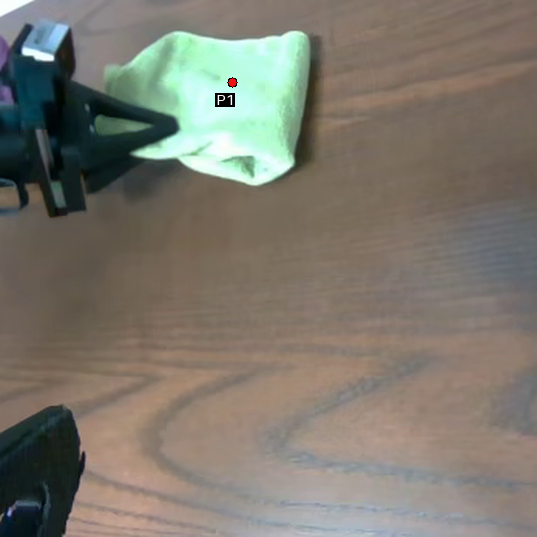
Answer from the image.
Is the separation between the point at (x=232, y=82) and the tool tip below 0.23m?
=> no
